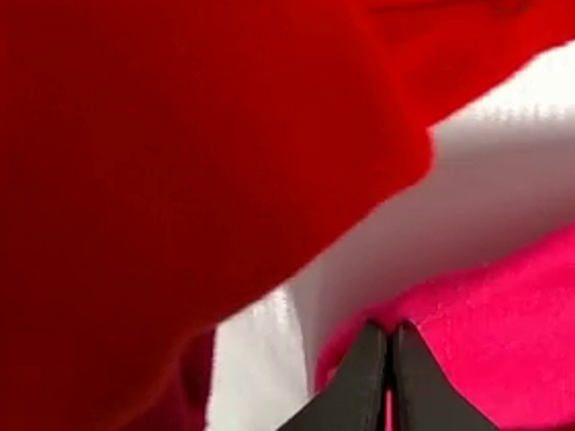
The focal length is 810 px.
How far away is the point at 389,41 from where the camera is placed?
7.3cm

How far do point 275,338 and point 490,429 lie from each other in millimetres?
101

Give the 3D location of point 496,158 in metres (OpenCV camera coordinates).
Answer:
(0.048, -0.013, 0.182)

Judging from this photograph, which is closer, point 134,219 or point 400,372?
point 134,219

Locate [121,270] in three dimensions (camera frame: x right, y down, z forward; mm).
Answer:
(-14, 5, 73)

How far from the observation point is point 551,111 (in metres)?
0.181

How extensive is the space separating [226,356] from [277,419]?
2.3 centimetres

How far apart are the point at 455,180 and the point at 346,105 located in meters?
0.116

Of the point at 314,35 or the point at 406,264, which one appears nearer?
the point at 314,35

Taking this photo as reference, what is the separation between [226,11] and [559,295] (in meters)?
0.154

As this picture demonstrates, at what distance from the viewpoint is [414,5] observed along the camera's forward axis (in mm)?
74

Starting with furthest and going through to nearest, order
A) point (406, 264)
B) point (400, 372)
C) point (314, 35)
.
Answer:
point (406, 264)
point (400, 372)
point (314, 35)

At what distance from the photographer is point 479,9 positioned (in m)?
0.075

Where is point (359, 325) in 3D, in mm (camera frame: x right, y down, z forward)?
(17, 26, 191)

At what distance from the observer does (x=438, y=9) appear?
7.4 centimetres

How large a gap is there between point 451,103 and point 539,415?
15.8 cm

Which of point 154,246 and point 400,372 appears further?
point 400,372

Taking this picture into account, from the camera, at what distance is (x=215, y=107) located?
0.068 m

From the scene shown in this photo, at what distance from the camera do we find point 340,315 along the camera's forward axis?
0.622 ft

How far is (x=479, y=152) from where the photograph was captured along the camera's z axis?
0.180 metres

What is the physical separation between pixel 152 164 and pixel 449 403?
0.166ft

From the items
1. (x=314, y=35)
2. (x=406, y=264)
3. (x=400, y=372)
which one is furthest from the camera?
(x=406, y=264)

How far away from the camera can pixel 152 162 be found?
70 mm
